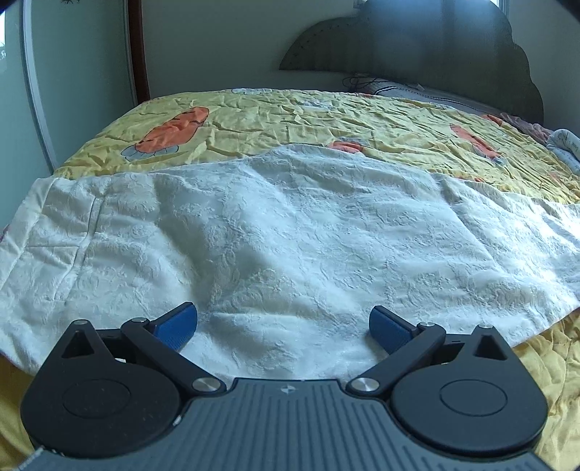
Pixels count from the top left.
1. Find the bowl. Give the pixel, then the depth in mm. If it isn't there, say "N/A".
N/A
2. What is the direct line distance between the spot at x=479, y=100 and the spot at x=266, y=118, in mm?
1703 mm
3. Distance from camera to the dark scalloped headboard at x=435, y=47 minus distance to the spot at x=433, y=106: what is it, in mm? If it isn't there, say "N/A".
411 mm
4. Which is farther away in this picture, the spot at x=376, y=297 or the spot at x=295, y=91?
The spot at x=295, y=91
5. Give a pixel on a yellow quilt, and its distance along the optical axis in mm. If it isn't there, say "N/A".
x=290, y=120, 415 mm
